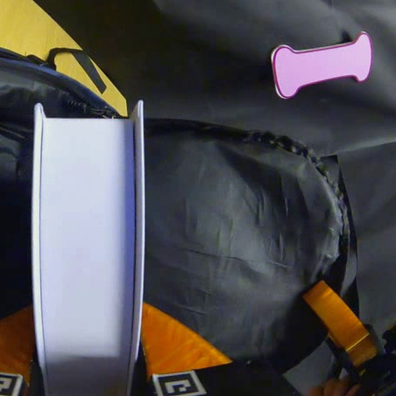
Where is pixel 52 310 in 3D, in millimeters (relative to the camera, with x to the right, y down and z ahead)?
(-49, 49, 84)

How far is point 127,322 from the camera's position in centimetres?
9.4

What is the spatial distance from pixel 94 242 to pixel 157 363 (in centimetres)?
5.7

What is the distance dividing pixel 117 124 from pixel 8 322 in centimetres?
11.1

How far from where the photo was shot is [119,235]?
96 millimetres

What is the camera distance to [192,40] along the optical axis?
43.8 centimetres

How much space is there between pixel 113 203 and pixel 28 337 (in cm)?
7.4

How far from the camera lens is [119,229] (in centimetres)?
9.7

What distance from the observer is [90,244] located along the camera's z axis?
92 millimetres

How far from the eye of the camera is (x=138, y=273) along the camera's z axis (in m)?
0.096

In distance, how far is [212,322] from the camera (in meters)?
0.194

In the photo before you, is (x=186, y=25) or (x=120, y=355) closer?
(x=120, y=355)

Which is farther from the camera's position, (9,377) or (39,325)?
(39,325)

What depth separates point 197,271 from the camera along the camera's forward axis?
19.4cm

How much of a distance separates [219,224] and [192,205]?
0.082 feet

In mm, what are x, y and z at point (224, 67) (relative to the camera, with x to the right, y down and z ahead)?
(76, -294, 517)

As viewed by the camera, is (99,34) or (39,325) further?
(99,34)
